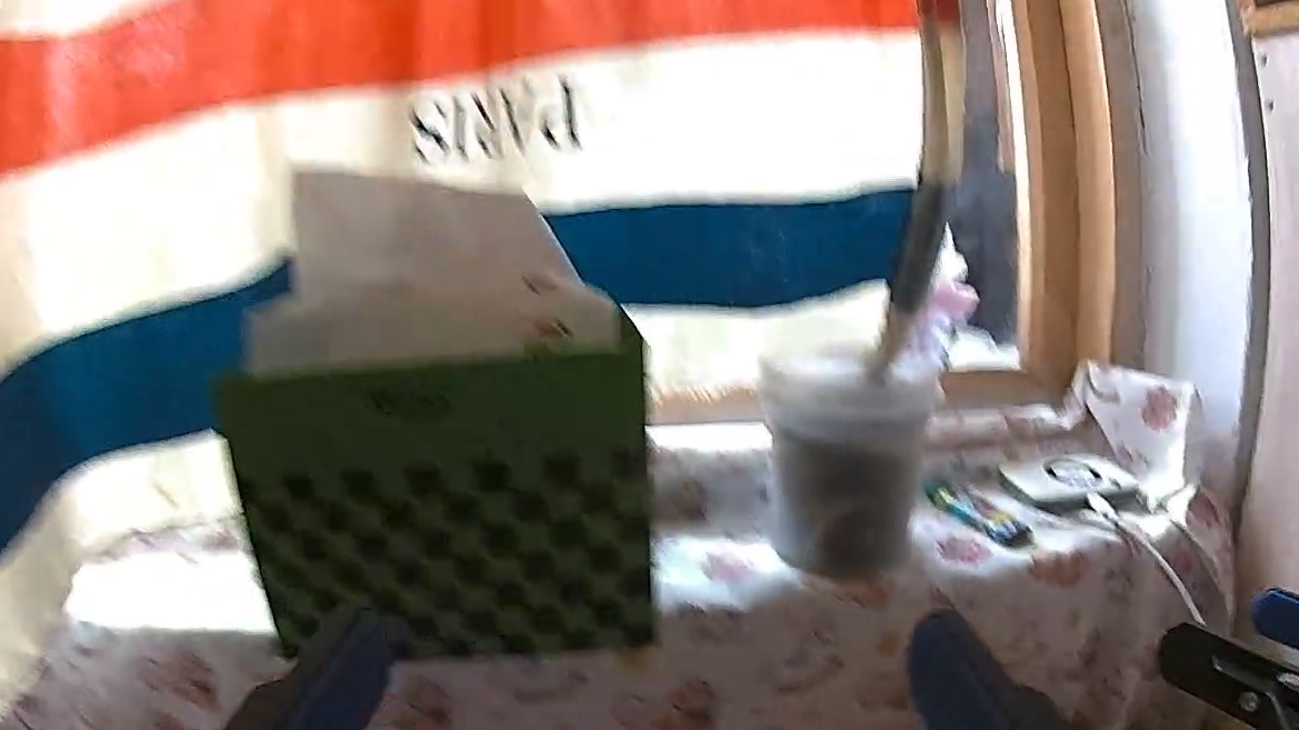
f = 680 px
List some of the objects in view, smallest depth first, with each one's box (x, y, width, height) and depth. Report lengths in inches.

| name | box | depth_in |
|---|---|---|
| small cardboard box | [216, 313, 440, 344] | 10.1 |
| white paper | [246, 169, 374, 208] | 10.8 |
| white electronic device | [1000, 453, 139, 59] | 14.9 |

